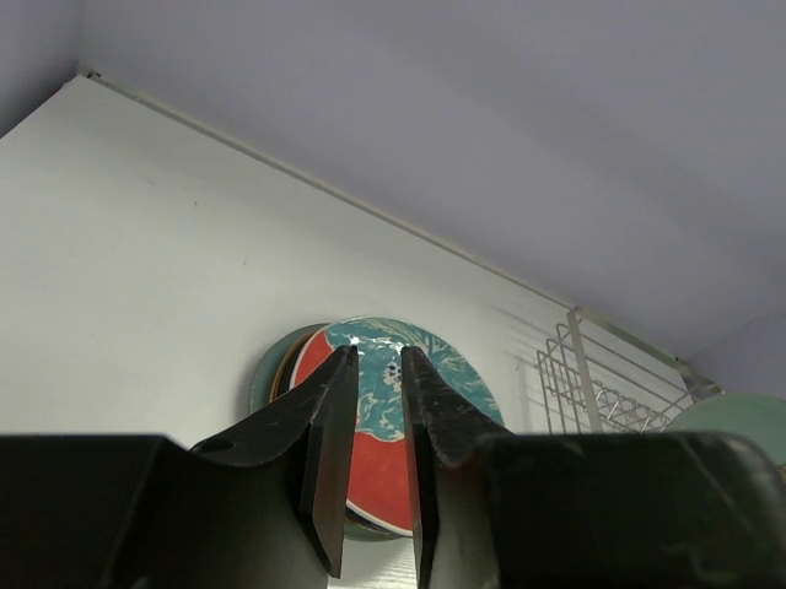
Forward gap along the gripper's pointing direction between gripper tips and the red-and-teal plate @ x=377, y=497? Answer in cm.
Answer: 3.4
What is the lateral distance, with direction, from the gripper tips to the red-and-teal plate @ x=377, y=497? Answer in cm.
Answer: 0.9 left
